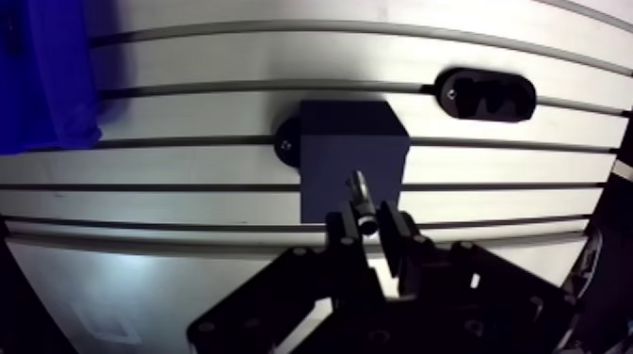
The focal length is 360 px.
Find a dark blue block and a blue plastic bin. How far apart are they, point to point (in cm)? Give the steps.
Dark blue block: pixel (354, 136), depth ≈ 23.8 cm
Blue plastic bin: pixel (47, 84), depth ≈ 20.2 cm
Offset in the image plane ≈ 21.9 cm
Depth offset = 23.8 − 20.2 = 3.6 cm
Distance = √(offset in the image plane² + depth offset²) = √(21.9² + 3.6²) = 22.2 cm
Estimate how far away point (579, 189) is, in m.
0.35
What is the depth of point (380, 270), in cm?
38.5
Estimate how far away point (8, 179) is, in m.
0.33
